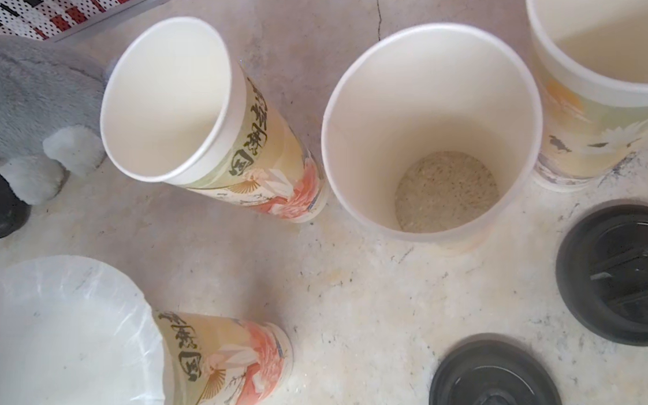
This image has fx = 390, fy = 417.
(1) depth from camera for the point at (310, 234)
Answer in m.
Solution: Somewhere near 0.359 metres.
(2) Does the point at (377, 138) or the point at (406, 315) sit farther from the camera?
Solution: The point at (406, 315), it's more distant.
(3) How much distance lies between the point at (377, 138) and the point at (310, 234), point to point? Answer in m.
Solution: Close to 0.161 metres.
